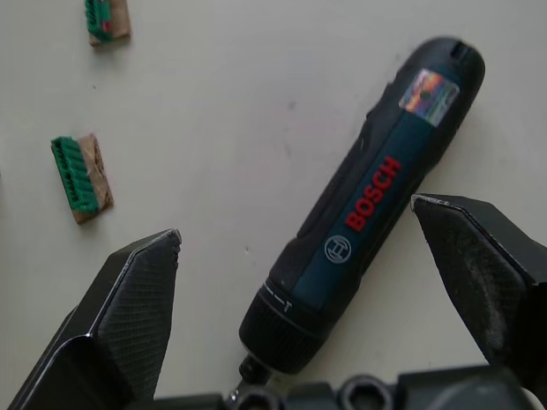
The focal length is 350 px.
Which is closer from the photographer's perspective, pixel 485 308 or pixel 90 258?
pixel 485 308

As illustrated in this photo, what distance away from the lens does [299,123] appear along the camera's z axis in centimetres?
18.7

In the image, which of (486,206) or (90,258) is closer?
(486,206)

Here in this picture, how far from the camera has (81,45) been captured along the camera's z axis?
8.34 inches

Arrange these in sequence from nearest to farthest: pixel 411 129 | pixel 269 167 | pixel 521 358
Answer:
pixel 521 358
pixel 411 129
pixel 269 167

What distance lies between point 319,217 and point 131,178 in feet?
0.36

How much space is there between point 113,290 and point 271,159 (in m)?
0.13

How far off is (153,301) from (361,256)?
9.4cm

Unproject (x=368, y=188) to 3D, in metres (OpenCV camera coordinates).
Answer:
(0.040, -0.007, 0.146)

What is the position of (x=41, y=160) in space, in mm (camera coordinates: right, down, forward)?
(-139, -26, 203)

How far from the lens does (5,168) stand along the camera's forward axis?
20.6cm

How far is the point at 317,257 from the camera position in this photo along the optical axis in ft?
0.48

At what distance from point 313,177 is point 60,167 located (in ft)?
0.46

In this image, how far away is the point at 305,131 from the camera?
186 mm

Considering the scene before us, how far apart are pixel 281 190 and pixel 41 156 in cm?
14.7

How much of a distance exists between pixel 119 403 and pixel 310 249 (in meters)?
0.10

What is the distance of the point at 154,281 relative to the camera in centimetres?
8.4

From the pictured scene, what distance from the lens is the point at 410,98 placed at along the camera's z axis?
0.15 m

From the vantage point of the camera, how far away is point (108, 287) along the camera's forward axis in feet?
0.23

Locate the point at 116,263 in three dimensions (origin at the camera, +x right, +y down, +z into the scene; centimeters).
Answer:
(-3.5, 1.3, 7.6)

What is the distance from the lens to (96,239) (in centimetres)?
19.2

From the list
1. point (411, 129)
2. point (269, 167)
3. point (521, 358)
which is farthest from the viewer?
point (269, 167)
